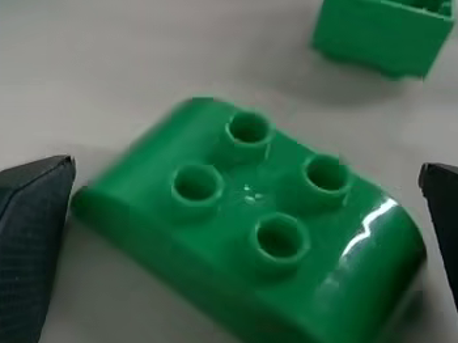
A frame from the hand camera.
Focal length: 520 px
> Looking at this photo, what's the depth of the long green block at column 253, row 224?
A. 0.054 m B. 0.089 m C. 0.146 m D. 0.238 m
B
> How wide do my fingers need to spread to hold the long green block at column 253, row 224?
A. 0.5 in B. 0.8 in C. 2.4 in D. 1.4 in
D
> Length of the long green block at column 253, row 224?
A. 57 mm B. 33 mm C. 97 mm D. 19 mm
A
